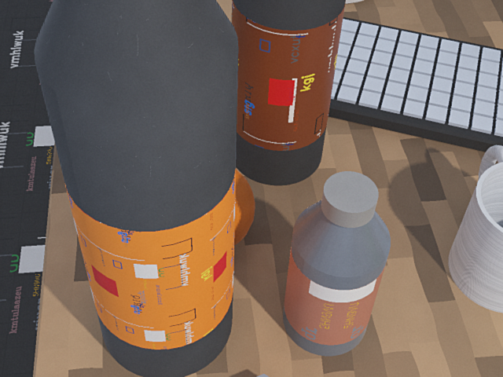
Input: What's nearer the camera in this picture, the bottle near (335, 266) or the surface at (39, 180)?
Output: Comparing the bottle near (335, 266) and the surface at (39, 180), the smaller distance from the camera belongs to the bottle near (335, 266).
Input: What's nearer the camera in this picture, the surface at (486, 254) or the surface at (332, 107)?
Output: Comparing the surface at (486, 254) and the surface at (332, 107), the smaller distance from the camera belongs to the surface at (486, 254).
Input: What's nearer the camera in this picture, the surface at (447, 1) or the surface at (149, 320)?
Output: Comparing the surface at (447, 1) and the surface at (149, 320), the smaller distance from the camera belongs to the surface at (149, 320).
Input: What's nearer the camera in this picture, the surface at (136, 343) or the surface at (165, 176)?
Output: Comparing the surface at (136, 343) and the surface at (165, 176), the smaller distance from the camera belongs to the surface at (165, 176).
